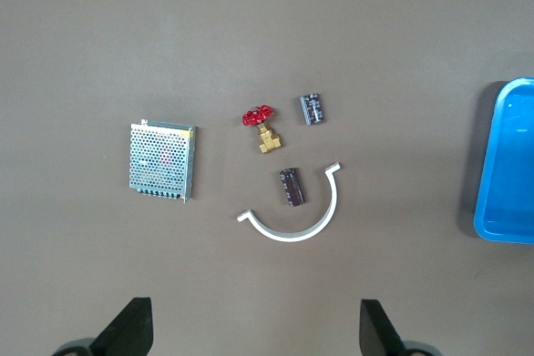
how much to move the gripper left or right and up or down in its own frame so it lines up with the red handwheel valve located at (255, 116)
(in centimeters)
2.6 centimeters to the left, 13.5 centimeters up
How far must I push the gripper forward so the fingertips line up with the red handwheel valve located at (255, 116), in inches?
16.1 inches
